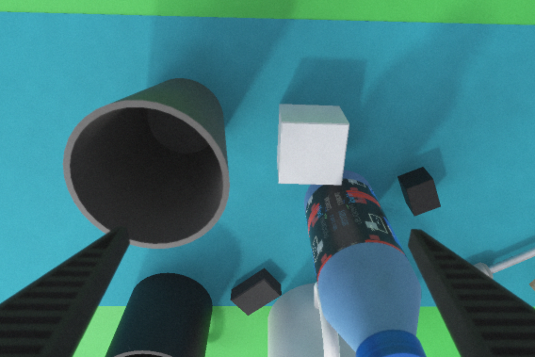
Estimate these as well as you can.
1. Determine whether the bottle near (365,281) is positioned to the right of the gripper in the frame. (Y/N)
Y
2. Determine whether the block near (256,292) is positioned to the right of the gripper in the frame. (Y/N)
N
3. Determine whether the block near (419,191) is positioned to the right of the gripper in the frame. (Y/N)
Y
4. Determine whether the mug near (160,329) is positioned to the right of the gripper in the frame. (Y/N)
N
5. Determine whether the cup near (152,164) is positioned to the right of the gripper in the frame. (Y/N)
N
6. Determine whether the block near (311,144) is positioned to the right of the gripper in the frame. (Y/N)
Y
